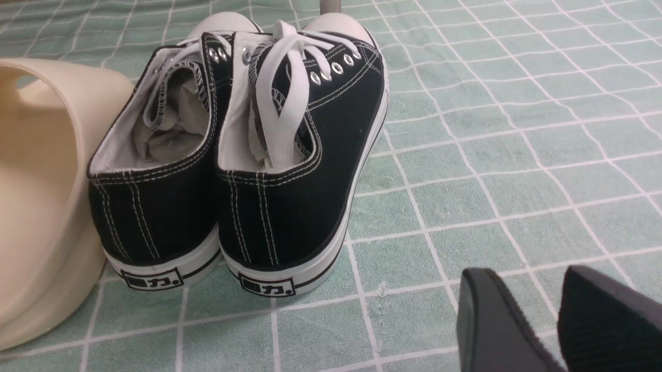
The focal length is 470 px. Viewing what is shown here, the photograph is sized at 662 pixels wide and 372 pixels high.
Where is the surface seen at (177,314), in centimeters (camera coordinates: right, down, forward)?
(-9.0, 6.6, 25.9)

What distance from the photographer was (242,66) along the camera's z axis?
23.1 cm

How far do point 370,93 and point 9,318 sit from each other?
0.695 feet

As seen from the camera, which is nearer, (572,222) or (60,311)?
(60,311)

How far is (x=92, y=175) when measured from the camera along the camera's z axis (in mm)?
201

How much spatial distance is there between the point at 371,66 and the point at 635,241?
7.11 inches

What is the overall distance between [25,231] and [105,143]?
10.8cm

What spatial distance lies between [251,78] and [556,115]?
9.87 inches

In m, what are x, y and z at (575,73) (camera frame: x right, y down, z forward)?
(0.202, -0.105, 0.407)

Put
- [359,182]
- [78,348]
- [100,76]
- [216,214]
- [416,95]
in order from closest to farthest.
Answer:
[78,348] < [216,214] < [100,76] < [359,182] < [416,95]

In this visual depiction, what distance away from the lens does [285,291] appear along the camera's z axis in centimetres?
23.8

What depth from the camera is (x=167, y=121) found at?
0.249 metres

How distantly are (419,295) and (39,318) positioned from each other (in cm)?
19.3

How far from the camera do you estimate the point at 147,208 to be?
208 mm

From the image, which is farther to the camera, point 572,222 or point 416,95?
point 416,95

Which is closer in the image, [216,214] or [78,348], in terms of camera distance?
[78,348]

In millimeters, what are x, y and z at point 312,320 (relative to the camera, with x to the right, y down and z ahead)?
(-15, 67, 248)

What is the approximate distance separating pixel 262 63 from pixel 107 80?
4.43 inches

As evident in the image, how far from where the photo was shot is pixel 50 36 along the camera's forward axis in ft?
1.913

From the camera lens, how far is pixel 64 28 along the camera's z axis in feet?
1.962

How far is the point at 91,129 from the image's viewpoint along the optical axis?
235 mm

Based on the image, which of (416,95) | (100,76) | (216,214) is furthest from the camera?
(416,95)

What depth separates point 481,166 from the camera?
12.87 inches
